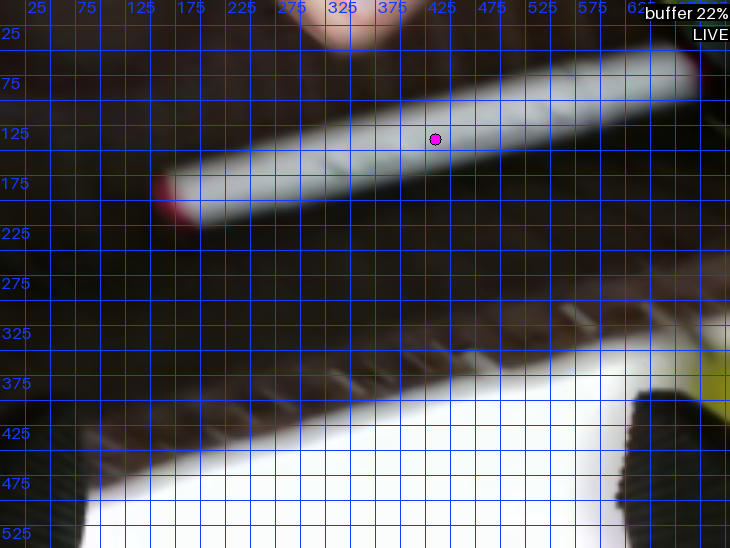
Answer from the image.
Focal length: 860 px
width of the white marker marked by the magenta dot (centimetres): 2.2
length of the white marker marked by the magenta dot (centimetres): 16.3
